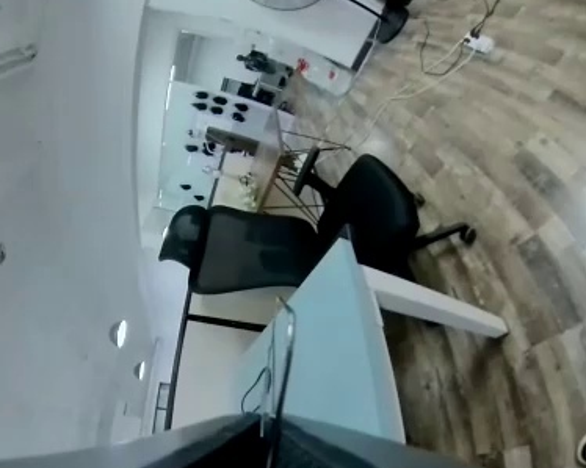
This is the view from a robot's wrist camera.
1. For my depth test, please say which of pixel (132,238) and pixel (389,94) is the farther object.
pixel (132,238)
2. How far are pixel (389,94) and pixel (195,270) from each other? Use m.
1.91
3. Where along the depth axis is pixel (195,154), counting from the camera? Use m.
4.61
4. Range to pixel (187,223)? Use m.
0.99
